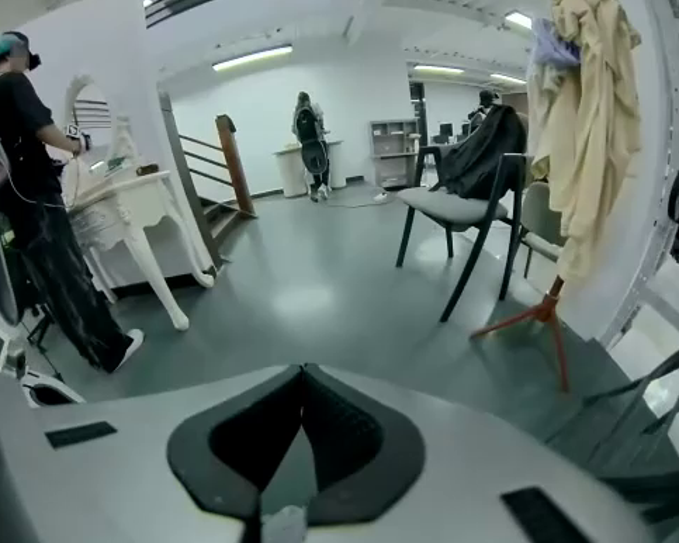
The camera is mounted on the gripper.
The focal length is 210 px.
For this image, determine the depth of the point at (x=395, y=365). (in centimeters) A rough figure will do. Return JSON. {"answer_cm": 71}
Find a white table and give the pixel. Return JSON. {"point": [146, 208]}
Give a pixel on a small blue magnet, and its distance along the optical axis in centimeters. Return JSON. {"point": null, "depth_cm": null}
